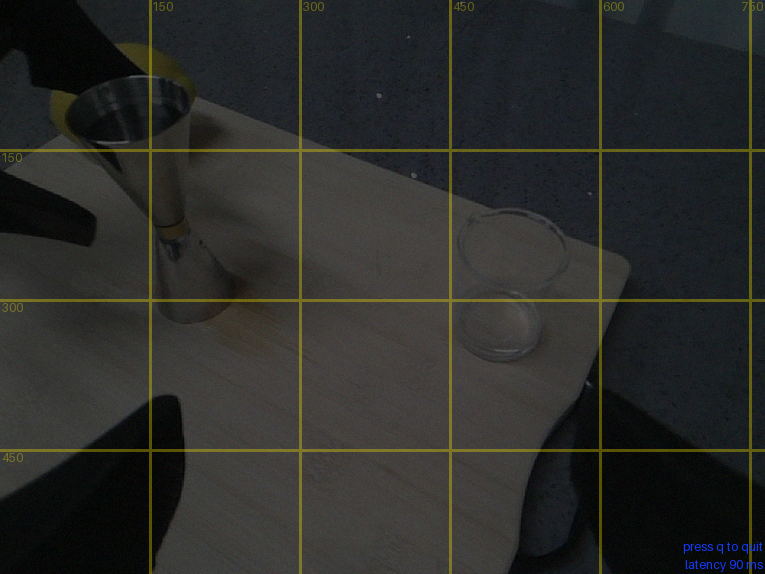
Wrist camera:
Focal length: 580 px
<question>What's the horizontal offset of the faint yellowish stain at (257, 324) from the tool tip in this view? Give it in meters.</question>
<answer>0.065 m to the left</answer>
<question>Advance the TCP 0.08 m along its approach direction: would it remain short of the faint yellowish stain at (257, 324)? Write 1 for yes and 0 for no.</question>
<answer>1</answer>
